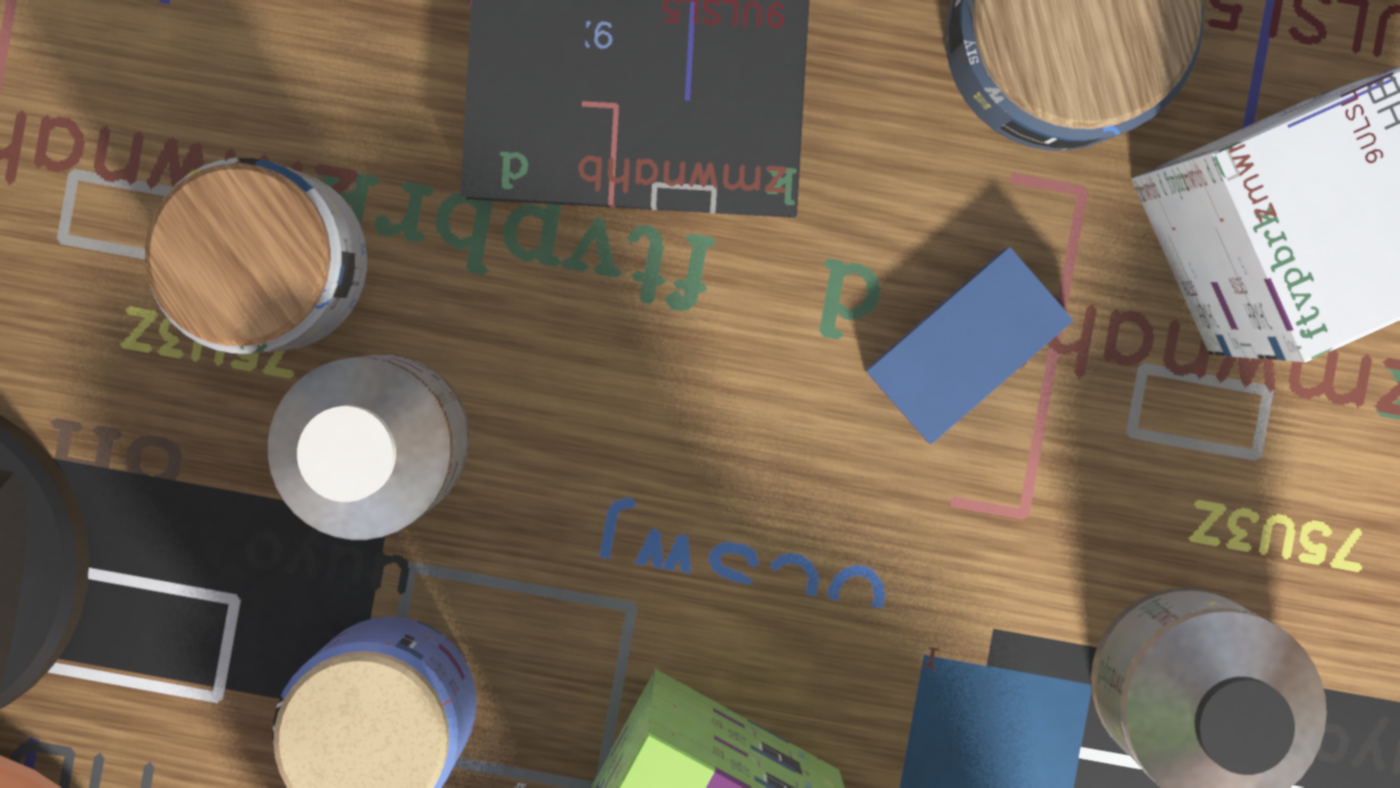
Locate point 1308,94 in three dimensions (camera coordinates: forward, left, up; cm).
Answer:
(129.1, -21.7, 10.7)

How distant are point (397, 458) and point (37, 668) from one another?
0.18 meters

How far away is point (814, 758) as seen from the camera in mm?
1287

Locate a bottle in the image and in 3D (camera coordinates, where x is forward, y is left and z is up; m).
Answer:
[1208, 693], at (1.152, -0.161, -0.095)

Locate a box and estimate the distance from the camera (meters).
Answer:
[1288,225], 1.087 meters

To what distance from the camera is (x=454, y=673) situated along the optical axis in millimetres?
1236

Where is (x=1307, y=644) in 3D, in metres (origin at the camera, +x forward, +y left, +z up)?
(1.295, -0.217, -0.089)

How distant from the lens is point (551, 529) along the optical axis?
1.29 m

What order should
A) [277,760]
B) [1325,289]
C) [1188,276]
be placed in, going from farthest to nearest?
[1188,276] > [277,760] > [1325,289]

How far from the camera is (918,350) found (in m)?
1.27

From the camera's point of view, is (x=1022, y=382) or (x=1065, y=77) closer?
(x=1065, y=77)

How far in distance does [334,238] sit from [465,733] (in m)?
0.18

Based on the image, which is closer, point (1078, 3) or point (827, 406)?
point (1078, 3)

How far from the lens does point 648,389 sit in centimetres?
129.3

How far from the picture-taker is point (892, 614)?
50.98 inches

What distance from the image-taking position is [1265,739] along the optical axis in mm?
1144

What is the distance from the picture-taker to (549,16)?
125.8 centimetres

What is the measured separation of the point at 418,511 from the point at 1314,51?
1.197 ft

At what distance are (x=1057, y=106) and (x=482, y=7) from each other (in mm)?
209
